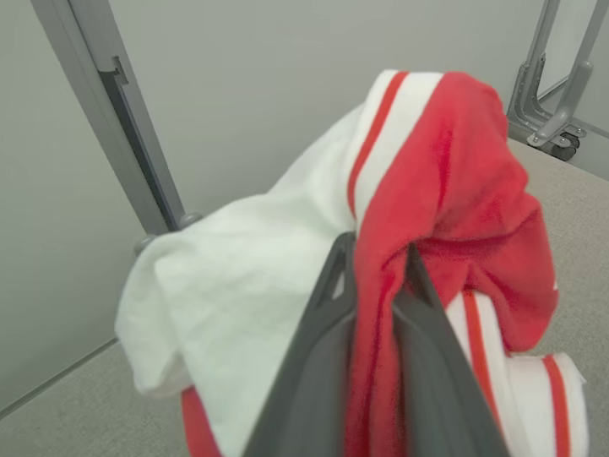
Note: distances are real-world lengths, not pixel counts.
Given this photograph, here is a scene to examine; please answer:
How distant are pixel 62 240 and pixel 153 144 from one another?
0.541 ft

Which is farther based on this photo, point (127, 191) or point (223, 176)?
point (223, 176)

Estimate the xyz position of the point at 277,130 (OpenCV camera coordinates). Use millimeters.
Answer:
(-42, -156, 674)

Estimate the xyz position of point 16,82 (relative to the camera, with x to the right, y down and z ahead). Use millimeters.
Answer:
(-284, -146, 455)

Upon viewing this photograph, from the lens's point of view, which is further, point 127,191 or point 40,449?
point 127,191

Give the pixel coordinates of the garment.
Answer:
(460, 180)

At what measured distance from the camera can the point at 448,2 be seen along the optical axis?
28.65 inches

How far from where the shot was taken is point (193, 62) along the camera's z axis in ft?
1.770

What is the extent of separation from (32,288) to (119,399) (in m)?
0.305

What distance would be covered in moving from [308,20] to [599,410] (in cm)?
58.4

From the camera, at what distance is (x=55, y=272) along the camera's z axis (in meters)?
0.596

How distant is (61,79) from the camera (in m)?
0.475

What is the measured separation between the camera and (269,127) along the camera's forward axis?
26.02 inches

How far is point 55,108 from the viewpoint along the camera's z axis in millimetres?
488

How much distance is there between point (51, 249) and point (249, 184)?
0.276 m

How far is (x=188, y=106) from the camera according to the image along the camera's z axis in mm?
571

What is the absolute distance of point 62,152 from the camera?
0.518m

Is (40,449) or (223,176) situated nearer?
(40,449)
